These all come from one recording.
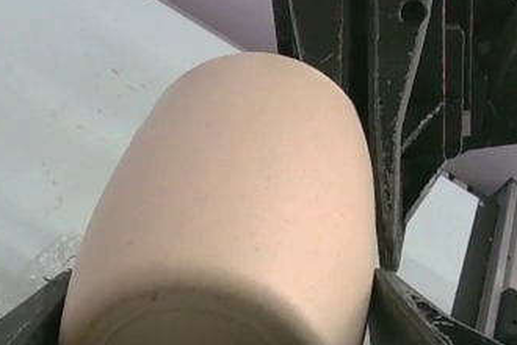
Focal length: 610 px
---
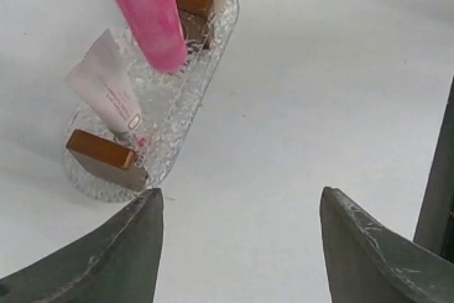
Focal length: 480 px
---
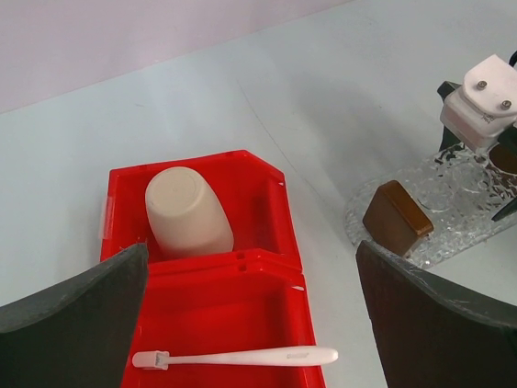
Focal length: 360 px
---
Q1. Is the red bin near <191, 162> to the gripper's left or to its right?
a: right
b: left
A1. b

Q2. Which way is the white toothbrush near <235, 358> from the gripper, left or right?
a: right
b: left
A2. b

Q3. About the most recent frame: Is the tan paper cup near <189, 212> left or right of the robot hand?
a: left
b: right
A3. a

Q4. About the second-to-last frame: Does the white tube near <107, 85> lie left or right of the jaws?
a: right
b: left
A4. b

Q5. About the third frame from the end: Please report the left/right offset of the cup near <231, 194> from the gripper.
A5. 0.1 centimeters to the right

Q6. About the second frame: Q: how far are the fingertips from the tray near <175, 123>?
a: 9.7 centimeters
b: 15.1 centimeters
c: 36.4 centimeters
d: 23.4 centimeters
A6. c

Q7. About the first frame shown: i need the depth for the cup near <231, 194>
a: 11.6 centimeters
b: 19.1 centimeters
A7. a

